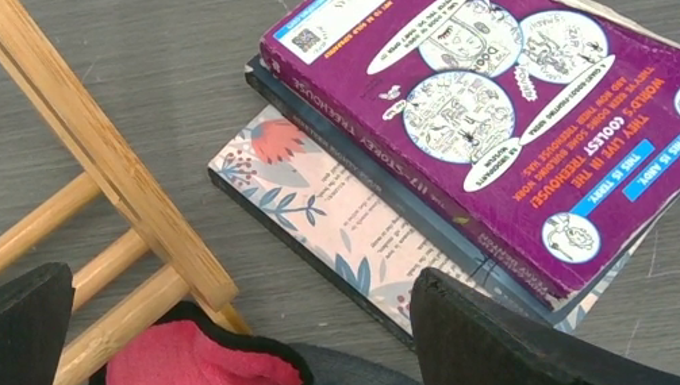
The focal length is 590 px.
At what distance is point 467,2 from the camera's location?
319mm

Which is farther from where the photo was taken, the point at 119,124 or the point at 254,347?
the point at 119,124

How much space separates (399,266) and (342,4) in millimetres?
143

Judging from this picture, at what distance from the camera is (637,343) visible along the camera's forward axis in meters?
0.314

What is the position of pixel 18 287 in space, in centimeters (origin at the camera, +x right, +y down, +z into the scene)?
(-6.7, 2.0, 11.3)

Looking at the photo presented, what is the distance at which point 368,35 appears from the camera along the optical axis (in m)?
0.312

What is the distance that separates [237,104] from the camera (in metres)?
0.370

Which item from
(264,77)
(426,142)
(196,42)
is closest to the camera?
(426,142)

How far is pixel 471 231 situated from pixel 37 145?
267 mm

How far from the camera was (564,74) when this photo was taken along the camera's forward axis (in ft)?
0.983

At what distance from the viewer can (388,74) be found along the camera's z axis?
0.302m

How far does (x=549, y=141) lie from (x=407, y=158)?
2.52 inches

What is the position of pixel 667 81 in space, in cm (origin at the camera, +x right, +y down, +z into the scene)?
(14.9, -5.1, 29.6)

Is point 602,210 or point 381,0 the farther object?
point 381,0

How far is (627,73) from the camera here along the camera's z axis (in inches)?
11.79

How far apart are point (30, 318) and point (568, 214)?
226 mm

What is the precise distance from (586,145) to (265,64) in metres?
0.165

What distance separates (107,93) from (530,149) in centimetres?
25.9

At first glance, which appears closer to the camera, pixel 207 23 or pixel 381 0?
pixel 381 0

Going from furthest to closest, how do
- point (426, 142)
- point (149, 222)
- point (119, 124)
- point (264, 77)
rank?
point (119, 124) > point (264, 77) > point (426, 142) > point (149, 222)

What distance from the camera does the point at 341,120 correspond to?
305 millimetres

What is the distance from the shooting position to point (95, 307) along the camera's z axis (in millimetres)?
309

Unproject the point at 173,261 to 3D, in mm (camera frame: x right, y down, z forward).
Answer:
(-59, 24, 200)
